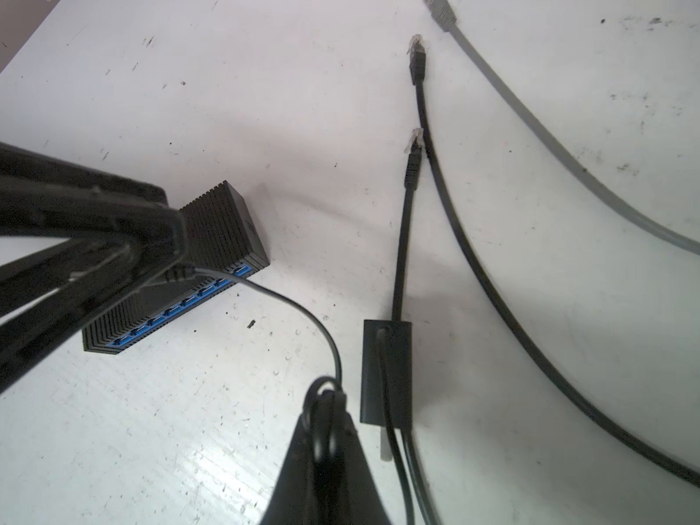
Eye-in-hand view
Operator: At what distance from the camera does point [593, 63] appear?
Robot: Roughly 9.4 inches from the viewpoint.
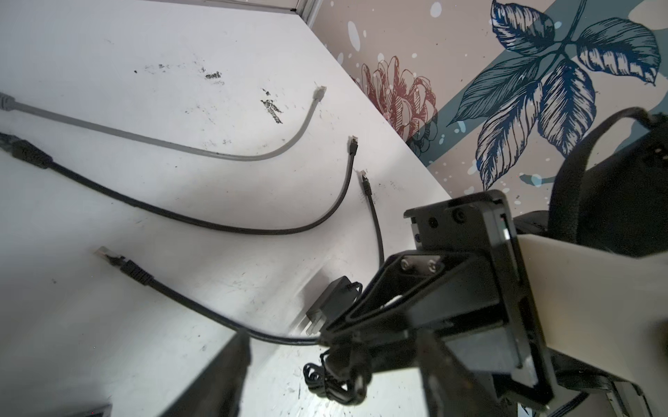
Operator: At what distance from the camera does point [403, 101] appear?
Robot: Roughly 23.9 inches from the viewpoint.
